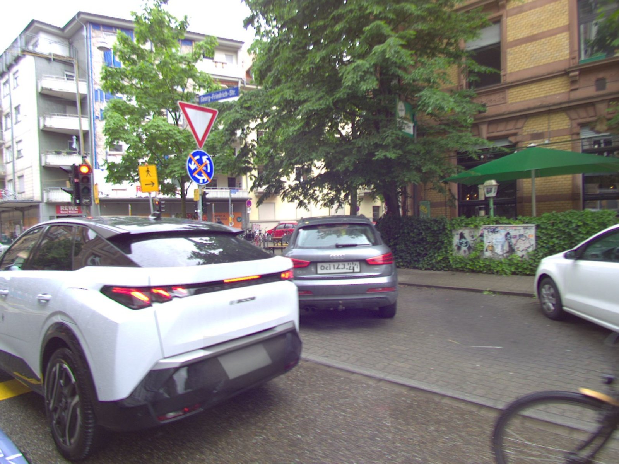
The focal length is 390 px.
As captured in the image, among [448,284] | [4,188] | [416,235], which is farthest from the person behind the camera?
[4,188]

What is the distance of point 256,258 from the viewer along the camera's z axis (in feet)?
9.55

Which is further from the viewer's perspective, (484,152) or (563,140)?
(484,152)

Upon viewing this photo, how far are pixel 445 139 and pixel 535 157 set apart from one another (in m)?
2.30

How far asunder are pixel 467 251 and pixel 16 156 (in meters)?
35.6

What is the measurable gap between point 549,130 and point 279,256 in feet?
38.5

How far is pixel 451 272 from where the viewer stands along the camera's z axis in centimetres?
929

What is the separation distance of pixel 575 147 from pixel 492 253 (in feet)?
16.5

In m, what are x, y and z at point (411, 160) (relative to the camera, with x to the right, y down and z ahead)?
(2.51, -1.71, 9.67)

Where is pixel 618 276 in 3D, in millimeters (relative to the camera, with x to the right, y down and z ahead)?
(3326, 468, 4350)

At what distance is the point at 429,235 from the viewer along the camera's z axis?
32.6 ft

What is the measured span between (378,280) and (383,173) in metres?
5.09

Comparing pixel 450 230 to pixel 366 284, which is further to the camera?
pixel 450 230

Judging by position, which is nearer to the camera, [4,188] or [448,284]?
[448,284]

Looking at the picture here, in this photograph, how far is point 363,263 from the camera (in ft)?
17.2

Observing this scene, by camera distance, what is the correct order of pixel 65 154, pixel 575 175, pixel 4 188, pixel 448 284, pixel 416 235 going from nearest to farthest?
pixel 448 284, pixel 416 235, pixel 575 175, pixel 65 154, pixel 4 188

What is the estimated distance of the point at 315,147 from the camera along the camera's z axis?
903 cm

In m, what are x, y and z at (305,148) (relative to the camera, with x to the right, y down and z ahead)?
(-0.10, -1.85, 8.76)

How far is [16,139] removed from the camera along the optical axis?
1189 inches

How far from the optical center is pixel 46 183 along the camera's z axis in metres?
29.0

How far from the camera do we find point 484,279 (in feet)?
28.8

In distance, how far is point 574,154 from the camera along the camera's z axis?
931 centimetres

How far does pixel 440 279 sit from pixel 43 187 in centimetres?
3115
